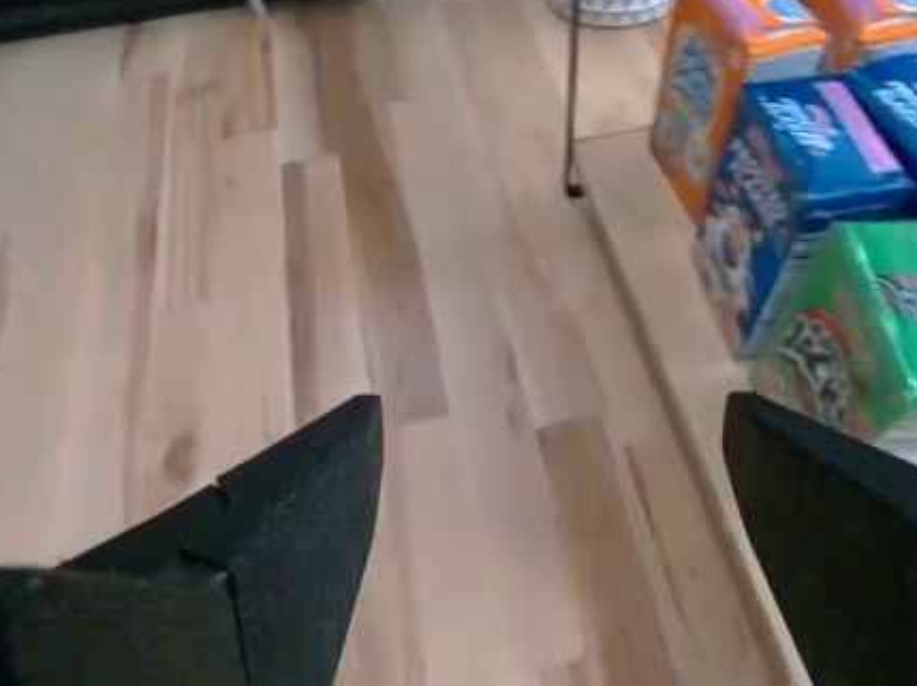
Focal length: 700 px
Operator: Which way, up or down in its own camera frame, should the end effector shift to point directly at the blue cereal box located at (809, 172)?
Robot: Up from the camera's view.
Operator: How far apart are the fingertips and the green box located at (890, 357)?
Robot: Roughly 164 mm.
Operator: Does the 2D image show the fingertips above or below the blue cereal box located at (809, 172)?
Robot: The fingertips appear below the blue cereal box located at (809, 172) in the 2D image.
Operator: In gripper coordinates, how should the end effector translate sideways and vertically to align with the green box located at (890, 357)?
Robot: Aligning the claw with the green box located at (890, 357) in the end effector's frame takes 117 mm right and 39 mm down.
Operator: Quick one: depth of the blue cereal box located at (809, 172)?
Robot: The camera is 268 mm from the blue cereal box located at (809, 172).
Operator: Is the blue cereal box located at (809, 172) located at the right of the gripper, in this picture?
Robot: Yep.
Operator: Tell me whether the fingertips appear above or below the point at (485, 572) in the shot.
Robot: The fingertips appear above the point at (485, 572) in the shot.
